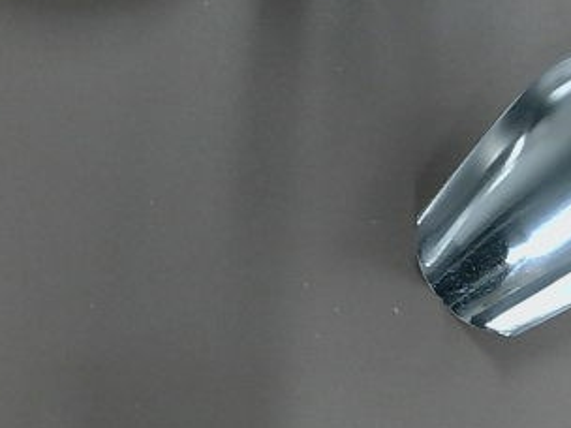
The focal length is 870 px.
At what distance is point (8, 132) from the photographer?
43.3 centimetres

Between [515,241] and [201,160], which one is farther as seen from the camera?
[201,160]

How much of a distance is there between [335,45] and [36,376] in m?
0.21

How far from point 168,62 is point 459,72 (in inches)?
5.58

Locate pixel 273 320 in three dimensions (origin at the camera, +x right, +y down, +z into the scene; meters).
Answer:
(-0.005, 0.049, 0.407)

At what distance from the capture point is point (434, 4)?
425 millimetres

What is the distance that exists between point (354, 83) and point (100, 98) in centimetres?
12.2

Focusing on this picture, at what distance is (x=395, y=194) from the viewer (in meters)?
0.41

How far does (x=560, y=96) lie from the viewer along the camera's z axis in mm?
380

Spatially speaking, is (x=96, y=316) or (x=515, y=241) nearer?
(x=515, y=241)

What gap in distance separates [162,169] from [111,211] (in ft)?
0.10

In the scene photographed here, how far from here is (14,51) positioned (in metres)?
0.44

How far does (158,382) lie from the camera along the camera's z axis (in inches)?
16.05

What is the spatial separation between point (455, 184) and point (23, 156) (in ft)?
0.67

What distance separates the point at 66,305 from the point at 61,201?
0.160ft

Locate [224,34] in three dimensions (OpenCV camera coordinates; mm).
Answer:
(-29, -88, 431)

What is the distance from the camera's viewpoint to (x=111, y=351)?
1.350 ft

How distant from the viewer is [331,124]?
1.376 ft

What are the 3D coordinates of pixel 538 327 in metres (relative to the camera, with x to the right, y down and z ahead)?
(0.118, 0.053, 0.396)

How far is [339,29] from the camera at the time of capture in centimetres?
42.7

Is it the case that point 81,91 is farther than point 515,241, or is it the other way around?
point 81,91
